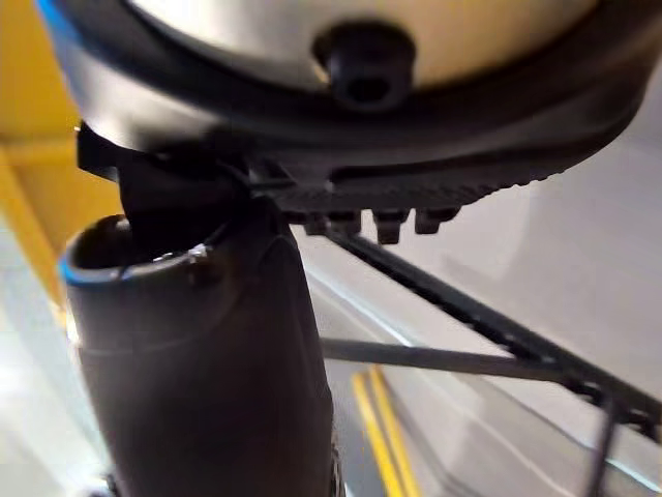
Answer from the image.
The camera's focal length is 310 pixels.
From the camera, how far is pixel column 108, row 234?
6.2 cm
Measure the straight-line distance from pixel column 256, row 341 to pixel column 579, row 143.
7.5 cm
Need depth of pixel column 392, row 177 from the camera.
6.9 cm
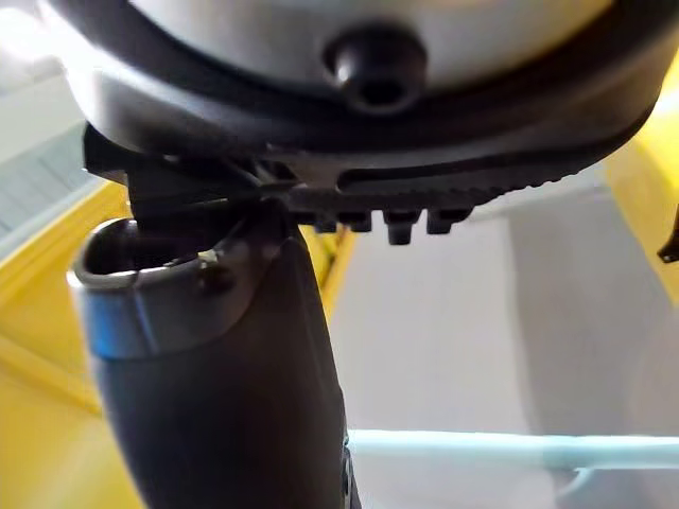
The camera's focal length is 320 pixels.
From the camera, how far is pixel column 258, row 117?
5.1 cm
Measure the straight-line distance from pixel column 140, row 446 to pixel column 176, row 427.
0.6 cm
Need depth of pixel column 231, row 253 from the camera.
5.2 cm
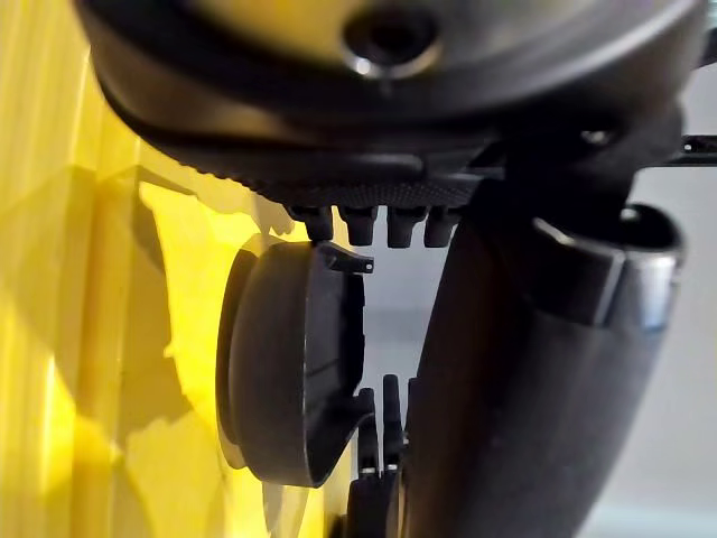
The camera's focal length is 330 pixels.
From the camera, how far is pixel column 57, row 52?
9.0 cm
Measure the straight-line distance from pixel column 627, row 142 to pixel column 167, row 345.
15.2 cm
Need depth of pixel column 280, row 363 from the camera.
15.5 cm
